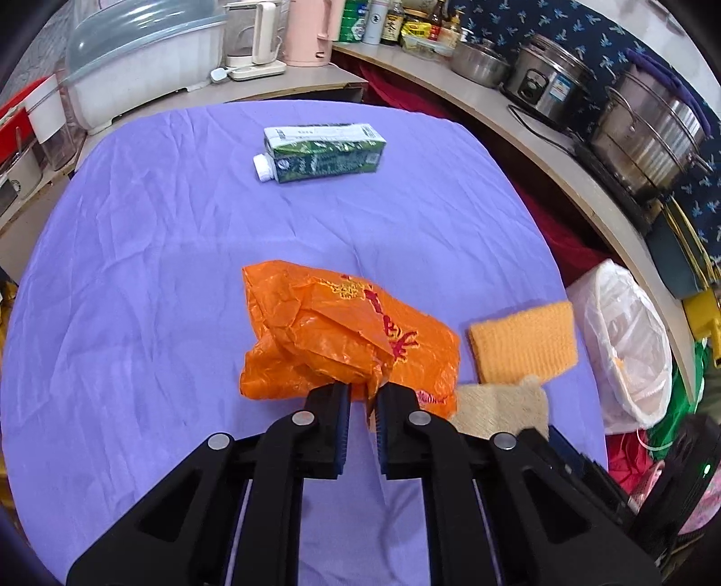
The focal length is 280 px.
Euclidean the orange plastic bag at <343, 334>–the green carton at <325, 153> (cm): 20.1
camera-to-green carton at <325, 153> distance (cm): 23.9
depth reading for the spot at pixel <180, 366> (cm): 15.3
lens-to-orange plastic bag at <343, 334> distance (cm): 10.5
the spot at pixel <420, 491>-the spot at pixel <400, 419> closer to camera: spot at pixel <400, 419>
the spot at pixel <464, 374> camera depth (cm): 19.5
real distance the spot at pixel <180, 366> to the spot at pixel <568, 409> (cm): 33.5
